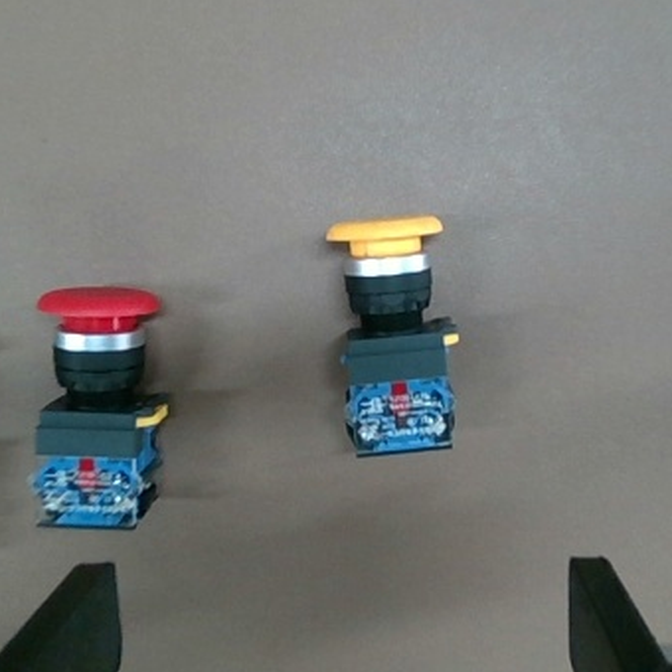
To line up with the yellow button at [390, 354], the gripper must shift right.
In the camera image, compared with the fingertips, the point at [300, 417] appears higher.
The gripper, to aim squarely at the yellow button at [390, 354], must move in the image up.
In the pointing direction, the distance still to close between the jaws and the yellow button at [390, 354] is 9.5 centimetres.
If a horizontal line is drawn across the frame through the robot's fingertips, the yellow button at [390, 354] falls above it.
